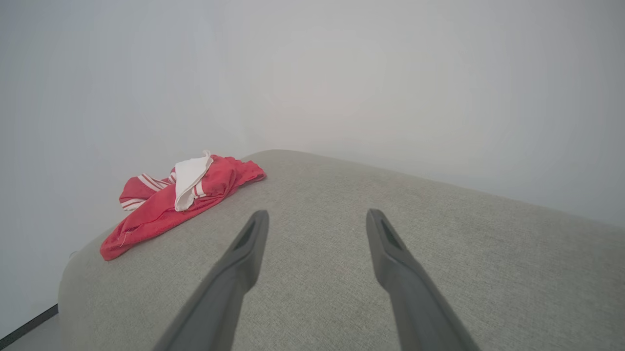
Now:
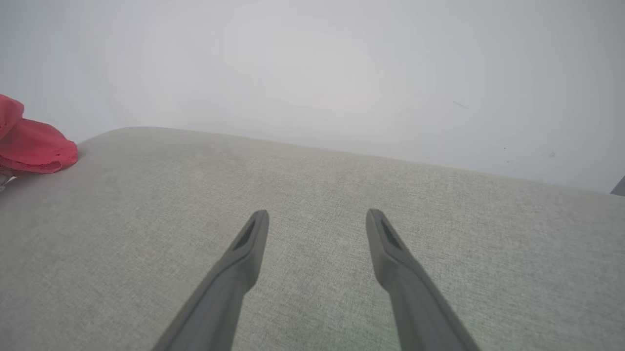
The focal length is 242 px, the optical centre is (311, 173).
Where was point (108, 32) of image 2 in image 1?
[266, 70]
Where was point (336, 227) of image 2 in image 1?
[571, 284]
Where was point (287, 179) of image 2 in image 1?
[488, 227]
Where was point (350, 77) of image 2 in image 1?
[516, 129]
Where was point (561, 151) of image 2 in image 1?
out of view
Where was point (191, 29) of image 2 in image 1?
[351, 74]
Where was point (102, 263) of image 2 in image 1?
[342, 278]
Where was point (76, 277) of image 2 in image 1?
[322, 287]
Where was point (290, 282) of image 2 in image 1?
[549, 330]
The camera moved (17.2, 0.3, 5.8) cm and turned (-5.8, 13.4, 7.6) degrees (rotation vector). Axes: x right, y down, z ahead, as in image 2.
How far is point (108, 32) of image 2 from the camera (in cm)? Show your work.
In image 1: (266, 70)
Lens distortion: too large to triangulate
Depth by eye ≈ 59.0 cm
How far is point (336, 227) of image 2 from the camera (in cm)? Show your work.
In image 1: (571, 284)
Lens distortion: too large to triangulate
Depth by eye ≈ 20.9 cm
